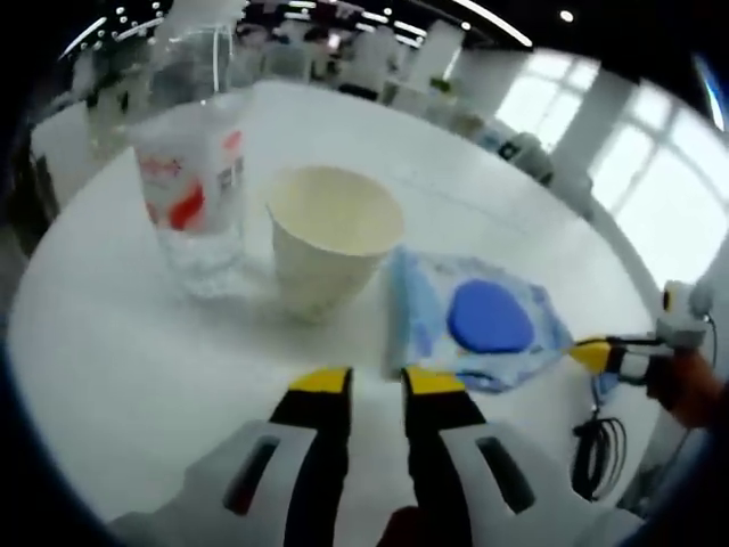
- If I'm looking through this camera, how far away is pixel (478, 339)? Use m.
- 0.178 meters
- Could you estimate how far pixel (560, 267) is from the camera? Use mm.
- 374 millimeters
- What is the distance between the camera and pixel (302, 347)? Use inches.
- 5.5 inches
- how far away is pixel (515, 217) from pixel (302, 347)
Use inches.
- 18.2 inches
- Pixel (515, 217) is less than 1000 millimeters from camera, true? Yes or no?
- yes
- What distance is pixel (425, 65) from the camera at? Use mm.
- 3628 millimeters
